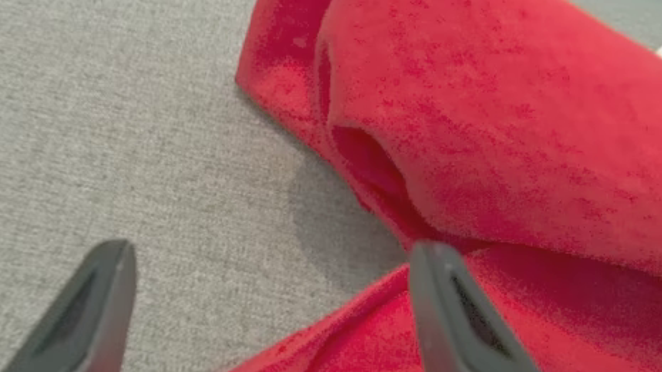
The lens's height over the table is 13.7 centimetres.
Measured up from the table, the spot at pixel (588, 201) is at 5.8 centimetres.
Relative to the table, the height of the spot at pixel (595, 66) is 7.3 centimetres.
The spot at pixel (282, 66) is 1.5 centimetres above the table.
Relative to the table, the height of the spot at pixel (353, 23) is 5.8 centimetres.
